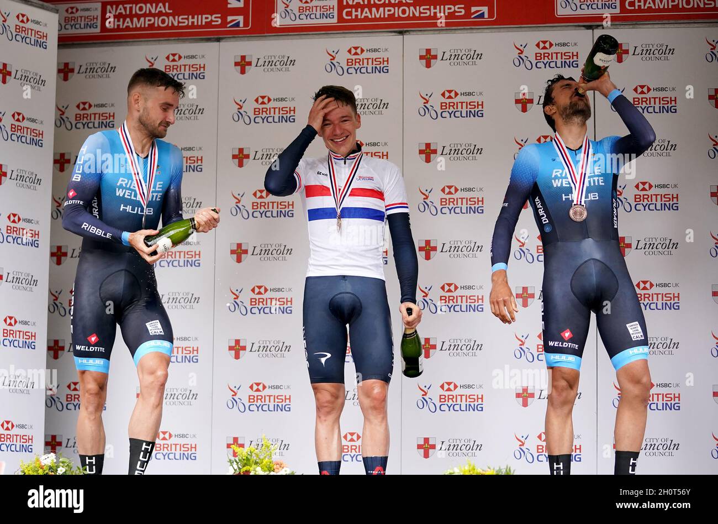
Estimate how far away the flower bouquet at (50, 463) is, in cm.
832.0
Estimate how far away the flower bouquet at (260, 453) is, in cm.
816.4
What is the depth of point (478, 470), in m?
7.262
